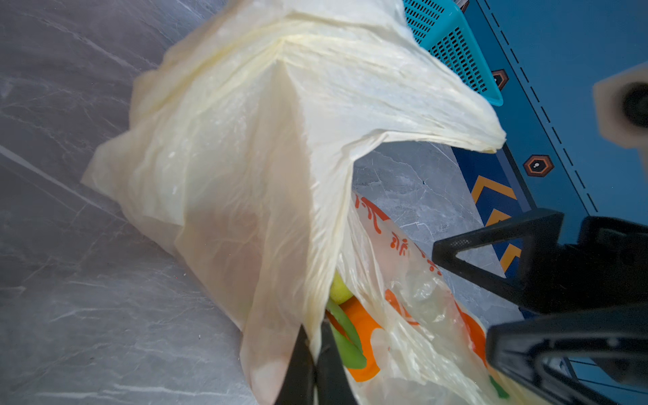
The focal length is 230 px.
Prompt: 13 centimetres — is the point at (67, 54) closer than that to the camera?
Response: No.

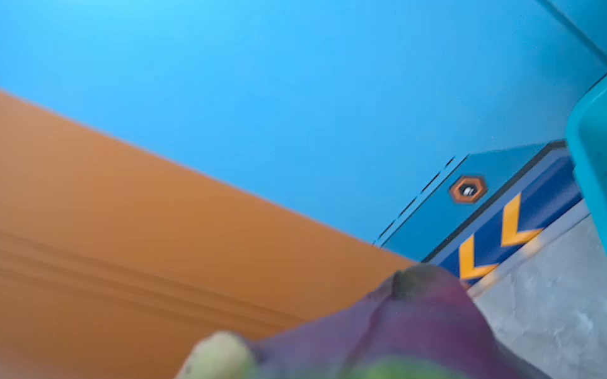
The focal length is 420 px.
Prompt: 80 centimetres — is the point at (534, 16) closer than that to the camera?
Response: Yes.

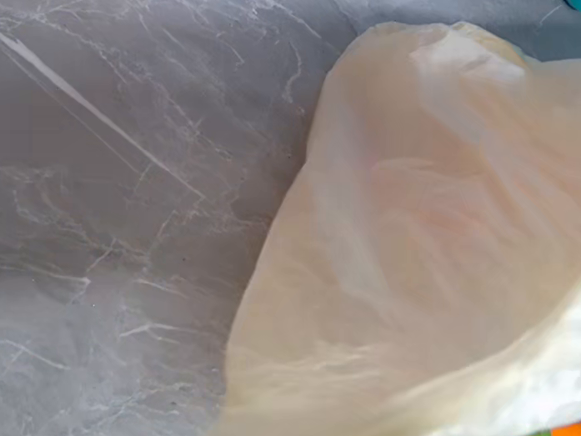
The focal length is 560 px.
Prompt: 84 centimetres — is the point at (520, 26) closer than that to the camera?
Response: Yes.

